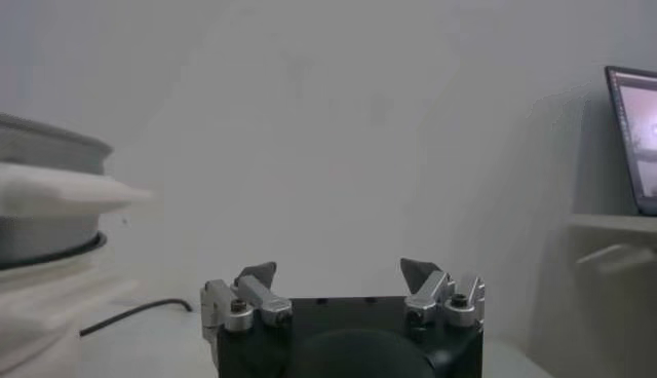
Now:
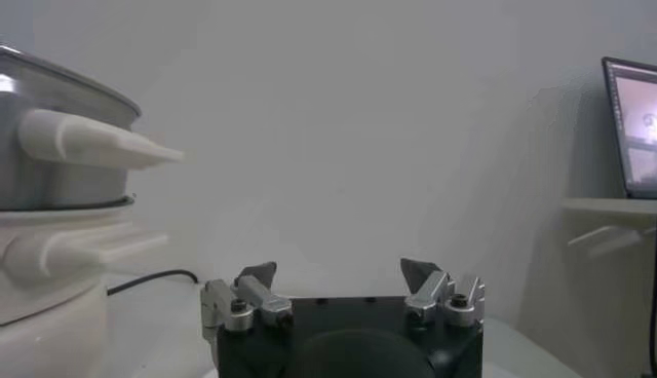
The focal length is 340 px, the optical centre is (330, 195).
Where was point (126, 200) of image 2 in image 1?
[98, 241]
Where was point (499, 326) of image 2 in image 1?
[507, 351]
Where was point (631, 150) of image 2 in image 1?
[640, 163]
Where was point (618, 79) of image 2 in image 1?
[623, 88]
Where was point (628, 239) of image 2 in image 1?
[642, 258]
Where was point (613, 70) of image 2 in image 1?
[617, 79]
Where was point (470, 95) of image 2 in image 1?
[468, 109]
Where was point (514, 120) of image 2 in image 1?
[515, 134]
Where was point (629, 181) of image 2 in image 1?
[640, 195]
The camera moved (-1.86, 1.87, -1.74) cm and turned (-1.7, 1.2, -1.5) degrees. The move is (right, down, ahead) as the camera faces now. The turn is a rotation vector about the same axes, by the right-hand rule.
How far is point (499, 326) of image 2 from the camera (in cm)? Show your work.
Match in image 1: (507, 351)
Lens distortion: small
With the camera's turn undone = (507, 351) rotated by (1.7, -1.2, 1.5) degrees = (492, 342)
Parallax in y = 342 − 326 = 16 px
Pixels from centre = 342 − 195 = 147 px
Depth = (focal length × move down − pixels from centre × move ahead) / parallax = (340 × 1.87 − 147 × (-1.74)) / 16 = (635.8 − (-255.78)) / 16 = 891.58 / 16 = 55.7 cm
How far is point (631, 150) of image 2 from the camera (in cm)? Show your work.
Match in image 1: (640, 163)
Lens distortion: small
With the camera's turn undone = (640, 163) rotated by (1.7, -1.2, 1.5) degrees = (629, 161)
Parallax in y = 161 − 150 = 11 px
Pixels from centre = 161 − 195 = -34 px
Depth = (focal length × move down − pixels from centre × move ahead) / parallax = (340 × 1.87 − (-34) × (-1.74)) / 11 = (635.8 − 59.16) / 11 = 576.64 / 11 = 52.4 cm
